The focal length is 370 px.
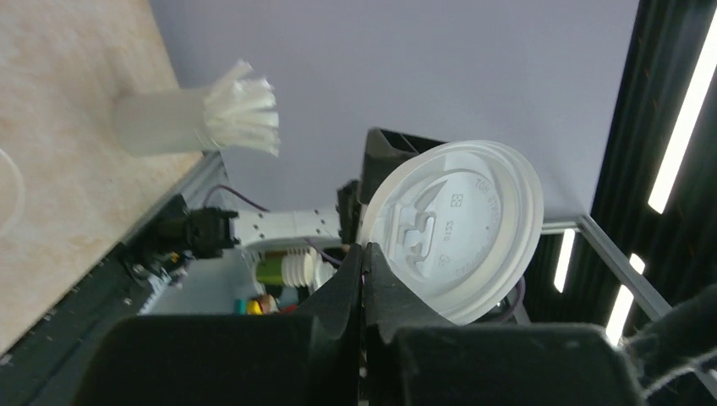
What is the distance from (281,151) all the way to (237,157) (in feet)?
0.387

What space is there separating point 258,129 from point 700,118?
247.4cm

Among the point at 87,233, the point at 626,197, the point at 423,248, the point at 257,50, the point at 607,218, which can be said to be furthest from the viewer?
the point at 607,218

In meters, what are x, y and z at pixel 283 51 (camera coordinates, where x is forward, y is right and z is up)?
(0.781, -0.174, 0.326)

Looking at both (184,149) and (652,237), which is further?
(652,237)

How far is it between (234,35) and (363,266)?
79.8 centimetres

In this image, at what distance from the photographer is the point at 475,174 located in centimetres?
16.8

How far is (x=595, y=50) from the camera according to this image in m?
0.757

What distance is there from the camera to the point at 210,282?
0.829m

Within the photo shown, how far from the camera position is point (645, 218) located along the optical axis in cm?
254.2

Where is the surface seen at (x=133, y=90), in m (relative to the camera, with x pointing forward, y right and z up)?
(0.627, -0.401, 0.194)

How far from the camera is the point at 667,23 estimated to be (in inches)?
86.85

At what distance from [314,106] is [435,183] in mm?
726

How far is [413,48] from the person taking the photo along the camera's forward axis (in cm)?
77.0

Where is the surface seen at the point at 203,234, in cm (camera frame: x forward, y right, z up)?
(60.7, -26.9, -5.3)

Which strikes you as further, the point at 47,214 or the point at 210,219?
the point at 210,219

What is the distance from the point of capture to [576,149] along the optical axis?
2.860 feet

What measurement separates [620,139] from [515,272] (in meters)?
3.237

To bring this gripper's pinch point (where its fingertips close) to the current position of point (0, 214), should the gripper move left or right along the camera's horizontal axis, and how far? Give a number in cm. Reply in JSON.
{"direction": "left", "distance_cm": 40.4}

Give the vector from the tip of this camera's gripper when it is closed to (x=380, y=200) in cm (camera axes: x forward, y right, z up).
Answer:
(0.8, 0.7, 2.1)

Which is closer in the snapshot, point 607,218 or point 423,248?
point 423,248

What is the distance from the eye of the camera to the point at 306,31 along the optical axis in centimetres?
76.0

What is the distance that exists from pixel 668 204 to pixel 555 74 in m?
2.175

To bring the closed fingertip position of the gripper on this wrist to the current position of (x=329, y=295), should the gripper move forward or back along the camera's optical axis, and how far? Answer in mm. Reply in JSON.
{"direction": "back", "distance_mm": 59}

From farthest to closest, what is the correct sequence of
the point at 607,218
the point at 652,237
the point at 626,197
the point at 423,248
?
the point at 607,218 > the point at 626,197 > the point at 652,237 > the point at 423,248

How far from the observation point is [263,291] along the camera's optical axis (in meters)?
1.104

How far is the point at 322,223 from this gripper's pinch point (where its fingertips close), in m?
0.525
